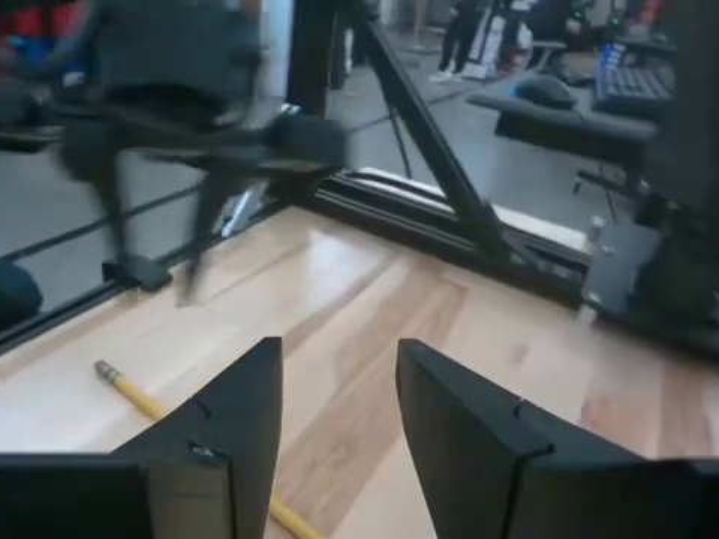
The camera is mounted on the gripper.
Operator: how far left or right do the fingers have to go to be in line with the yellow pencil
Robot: left: 1.4 cm
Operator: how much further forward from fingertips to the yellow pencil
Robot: roughly 8.2 cm
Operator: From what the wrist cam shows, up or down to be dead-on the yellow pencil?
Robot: down
